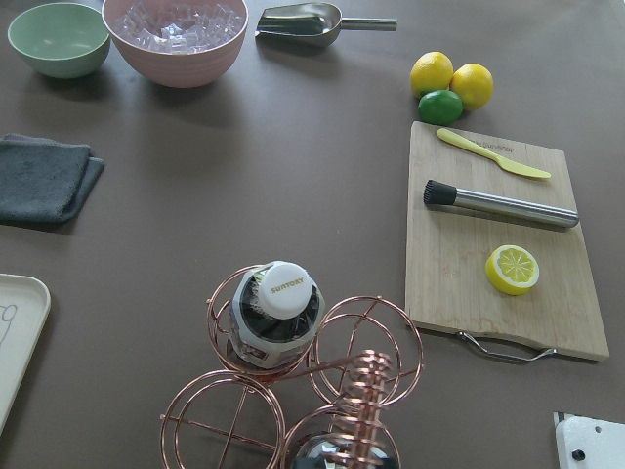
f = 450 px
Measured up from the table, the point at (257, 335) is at 5.9 inches.
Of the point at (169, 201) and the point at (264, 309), the point at (264, 309) is higher.
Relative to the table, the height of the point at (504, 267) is 1.4 inches.
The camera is 18.7 inches above the table.
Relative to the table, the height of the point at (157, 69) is 2.4 inches.
